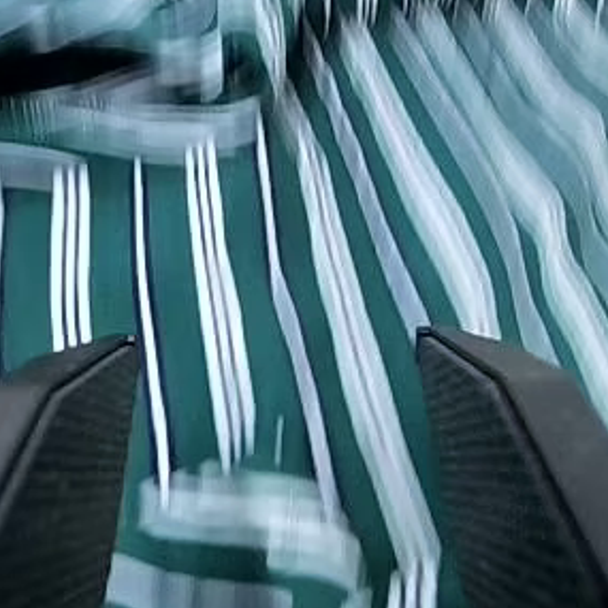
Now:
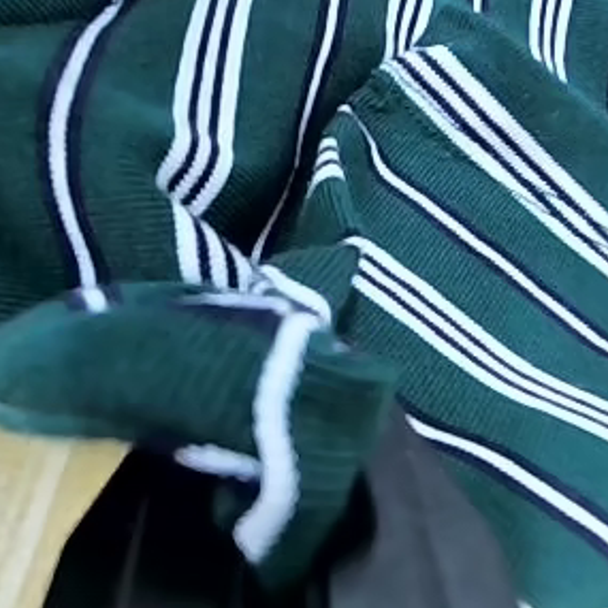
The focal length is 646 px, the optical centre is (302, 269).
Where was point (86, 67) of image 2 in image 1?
out of view
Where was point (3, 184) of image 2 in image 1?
out of view
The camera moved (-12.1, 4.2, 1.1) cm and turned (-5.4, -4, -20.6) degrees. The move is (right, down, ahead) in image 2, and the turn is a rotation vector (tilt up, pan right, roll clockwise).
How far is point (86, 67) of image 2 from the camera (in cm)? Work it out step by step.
Same point in image 1: out of view, so can't triangulate
Estimated depth ≈ 13.3 cm
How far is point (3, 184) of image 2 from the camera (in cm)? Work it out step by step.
Same point in image 1: out of view, so can't triangulate
Estimated depth ≈ 12.2 cm
